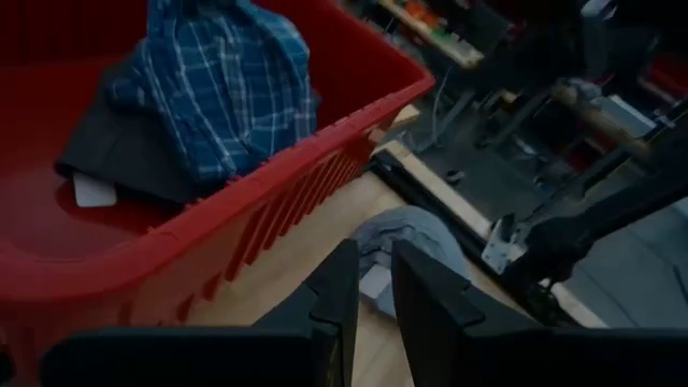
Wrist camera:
Operator check: the blue-and-white plaid garment located at (218, 75) left or right of TCP? -> Left.
camera to the light grey garment located at (404, 224) distance pls
Give it in inches. -> ~18.7 inches.
What distance along the pointing axis separates the jaws from the blue-and-white plaid garment located at (218, 75) in inches? -> ~11.8 inches.
So is the light grey garment located at (404, 224) left of the fingers, or right of them? -> Right.
Relative to the claw's center line in the wrist camera, how far up or down is the blue-and-white plaid garment located at (218, 75) in inches? -> Up by 2.0 inches.
